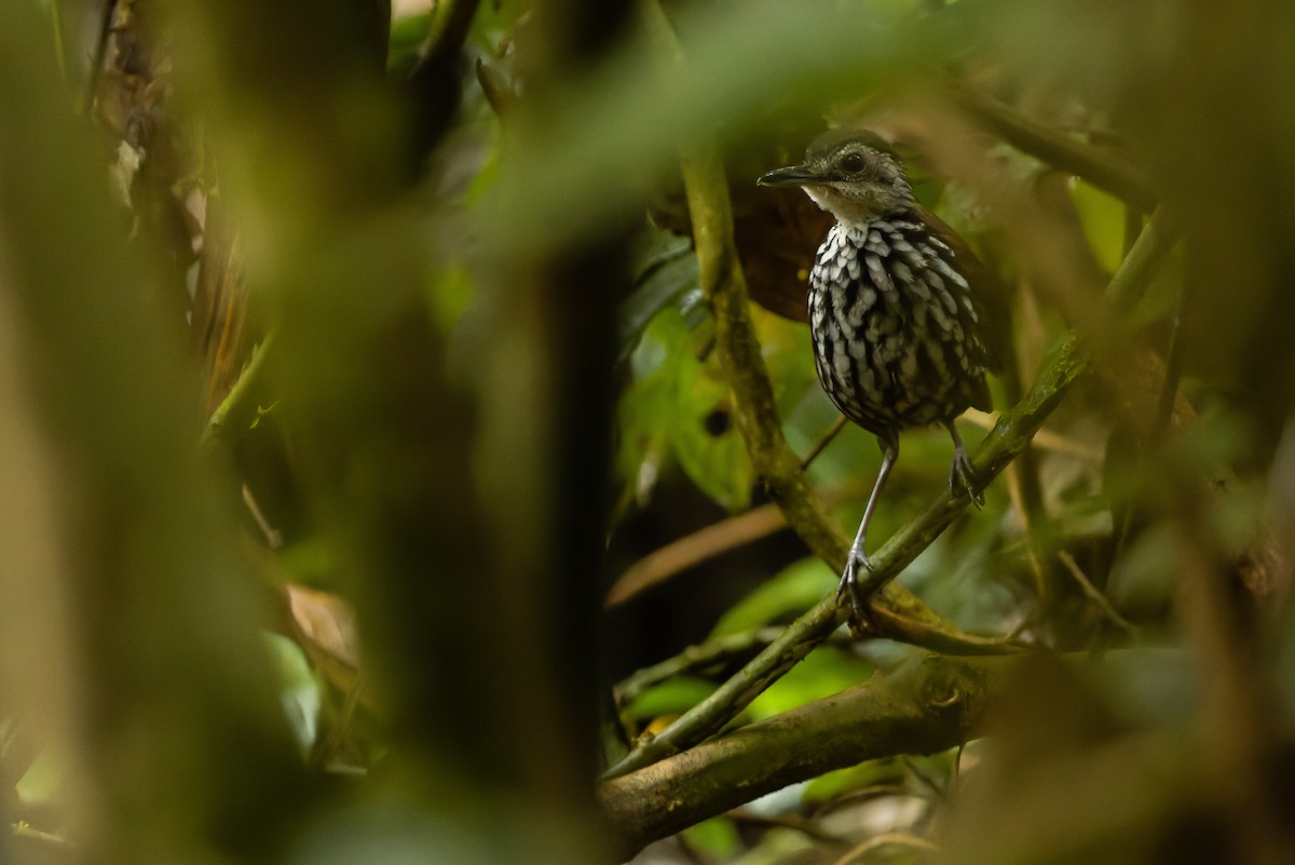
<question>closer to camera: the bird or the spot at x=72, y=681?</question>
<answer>spot at x=72, y=681</answer>
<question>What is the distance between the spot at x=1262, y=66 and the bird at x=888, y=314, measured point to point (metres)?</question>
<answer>0.224</answer>
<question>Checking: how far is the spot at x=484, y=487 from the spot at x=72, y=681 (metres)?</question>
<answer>0.061</answer>
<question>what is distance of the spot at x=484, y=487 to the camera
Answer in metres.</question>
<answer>0.256</answer>
